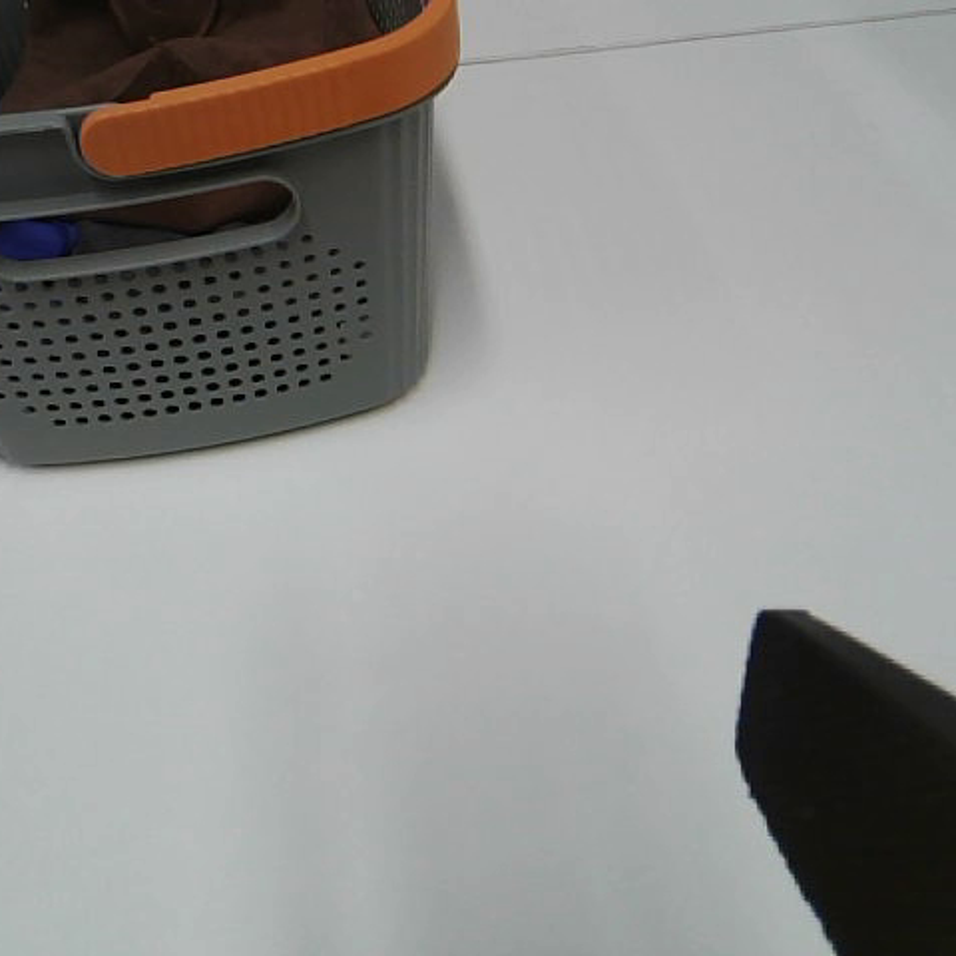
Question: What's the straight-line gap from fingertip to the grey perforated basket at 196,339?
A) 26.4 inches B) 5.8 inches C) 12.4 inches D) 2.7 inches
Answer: C

